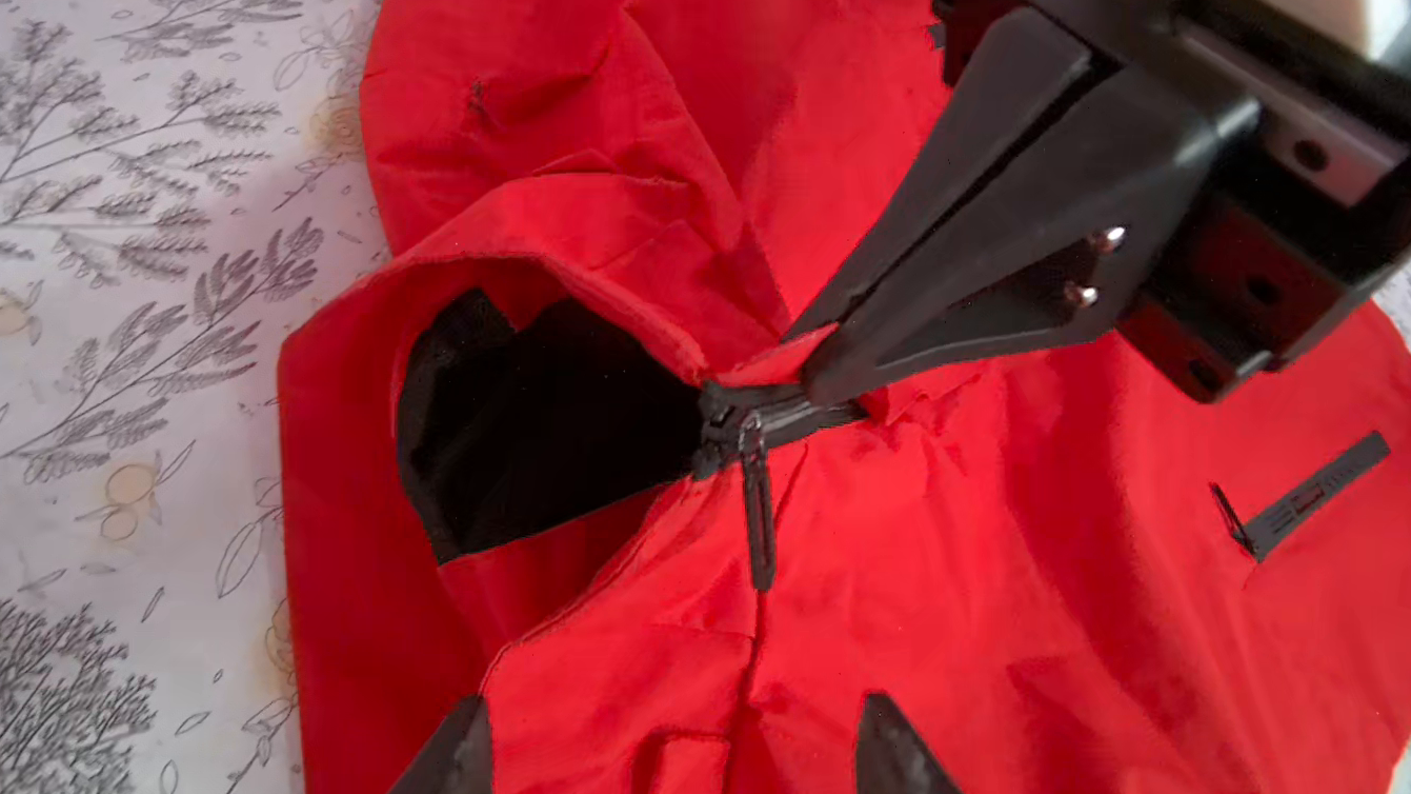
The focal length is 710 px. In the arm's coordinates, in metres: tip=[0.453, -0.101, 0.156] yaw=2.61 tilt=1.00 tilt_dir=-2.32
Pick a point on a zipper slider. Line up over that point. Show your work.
Zipper slider: pixel (754, 467)
Going straight down, the gripper lands at: (545, 718)
Gap right in the picture ≈ 0.023 m
Gap up in the picture ≈ 0.041 m
Picture right, in the arm's axes = (cos(yaw), sin(yaw)) = (cos(2.61), sin(2.61)) = (-0.862, 0.507)
Picture up, in the arm's axes = (-sin(yaw), cos(yaw)) = (-0.507, -0.862)
Move = gap right × picture right + gap up × picture up = 0.023 × (-0.862, 0.507) + 0.041 × (-0.507, -0.862) = (-0.041, -0.024) m
Goal = tip + move = (0.453, -0.101) + (-0.041, -0.024) = (0.412, -0.125) m
Distance to move = √((-0.041)² + (-0.024)²) = 0.048 m
Lined up before moving (within 0.02 m)? 0.048 ≥ 0.02, so no
